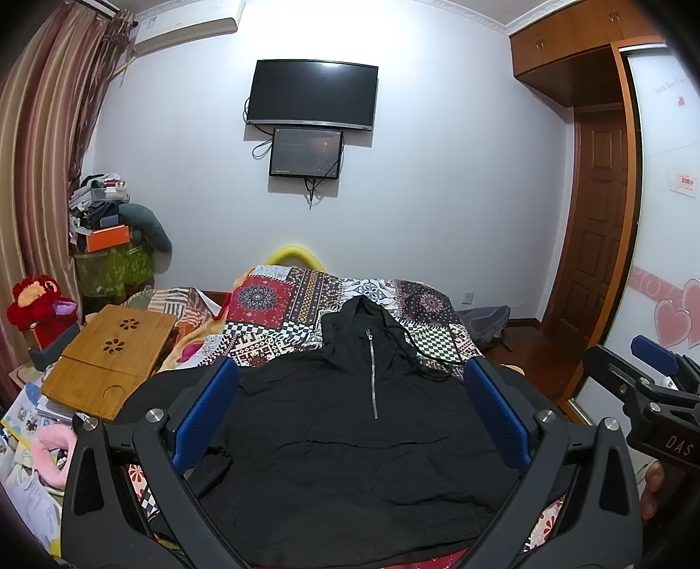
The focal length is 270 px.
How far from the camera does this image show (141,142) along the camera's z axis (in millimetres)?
1199

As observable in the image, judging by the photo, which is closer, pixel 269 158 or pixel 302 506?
pixel 302 506

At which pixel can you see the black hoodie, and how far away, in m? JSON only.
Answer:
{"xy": [350, 437], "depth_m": 0.369}

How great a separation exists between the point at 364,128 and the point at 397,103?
296mm

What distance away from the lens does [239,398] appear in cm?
40.6

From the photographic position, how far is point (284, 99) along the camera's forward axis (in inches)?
47.93

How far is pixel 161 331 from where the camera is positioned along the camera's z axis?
2.308 ft

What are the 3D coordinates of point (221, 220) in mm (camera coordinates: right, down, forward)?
(-800, -379, 1486)

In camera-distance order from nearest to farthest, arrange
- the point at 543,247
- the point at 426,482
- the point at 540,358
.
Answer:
1. the point at 426,482
2. the point at 540,358
3. the point at 543,247

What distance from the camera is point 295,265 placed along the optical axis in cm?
161.0

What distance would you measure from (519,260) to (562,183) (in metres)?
0.83

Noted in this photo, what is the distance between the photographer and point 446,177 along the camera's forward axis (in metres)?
1.55

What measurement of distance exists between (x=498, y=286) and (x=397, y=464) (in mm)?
1909

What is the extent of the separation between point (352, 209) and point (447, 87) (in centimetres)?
106.3

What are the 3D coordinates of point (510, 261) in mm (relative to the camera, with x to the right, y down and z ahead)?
(1223, -162, 1806)

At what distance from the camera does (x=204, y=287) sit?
5.304ft

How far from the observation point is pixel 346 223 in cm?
159.0

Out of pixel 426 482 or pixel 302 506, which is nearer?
pixel 302 506
